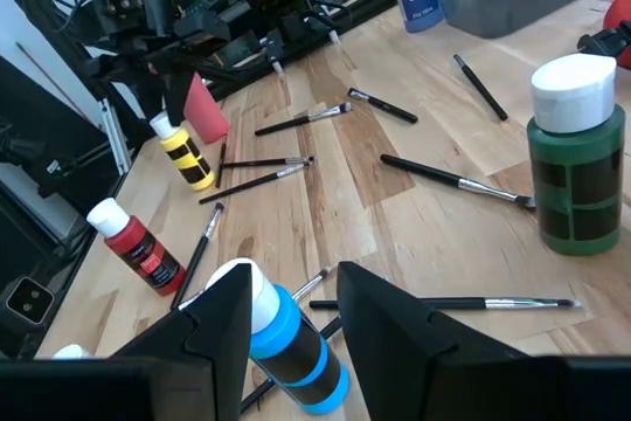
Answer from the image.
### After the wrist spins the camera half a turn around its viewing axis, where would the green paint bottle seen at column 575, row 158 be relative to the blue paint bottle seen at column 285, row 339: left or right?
left

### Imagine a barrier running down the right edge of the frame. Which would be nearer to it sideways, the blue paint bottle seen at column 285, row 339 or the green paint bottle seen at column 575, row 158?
the green paint bottle

